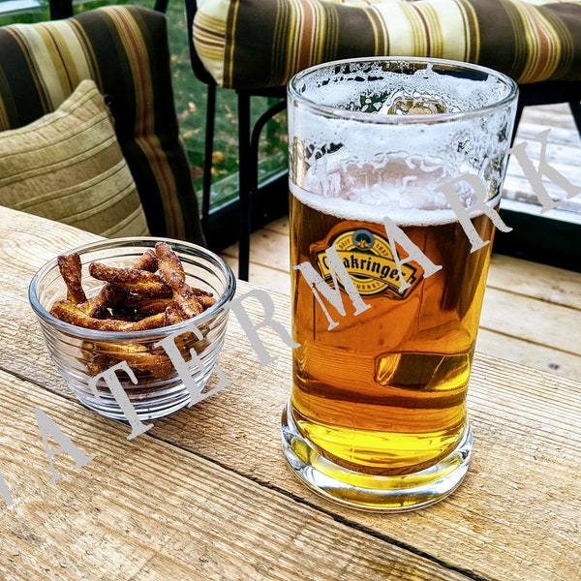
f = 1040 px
Can I get the width of the tall glass mug?
Answer: 0.074 metres
Can I get the width of the ribbed glass bowl located at column 125, row 344?
Answer: 0.081 metres
What is the length of the brown snack stick located at column 102, row 323 at its widest or tallest, whichever is longer?
Answer: I'd put the brown snack stick located at column 102, row 323 at 0.049 metres.
Camera distance of the brown snack stick located at column 102, row 323?
Answer: Estimated at 0.452 metres.
